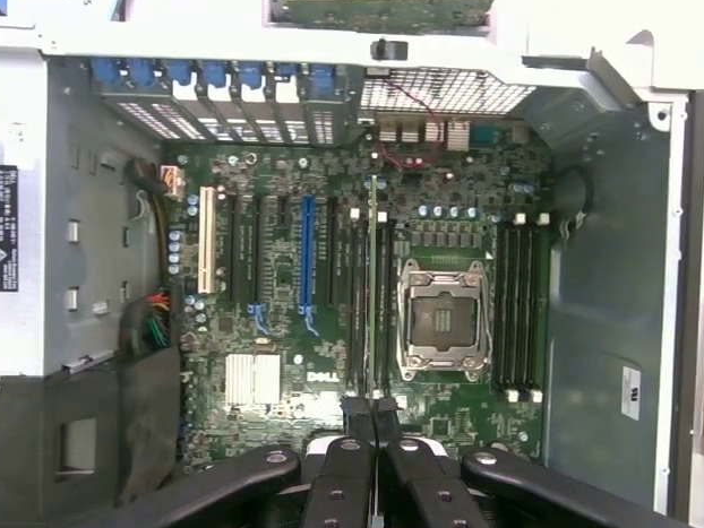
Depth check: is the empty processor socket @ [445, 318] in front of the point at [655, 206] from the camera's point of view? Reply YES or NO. NO
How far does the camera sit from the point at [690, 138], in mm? approx. 232mm
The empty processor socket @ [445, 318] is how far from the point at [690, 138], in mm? approx. 207mm
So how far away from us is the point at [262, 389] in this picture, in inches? approx. 14.4in
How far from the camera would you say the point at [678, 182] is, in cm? approx. 23.2cm
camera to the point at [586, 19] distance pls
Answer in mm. approx. 402mm
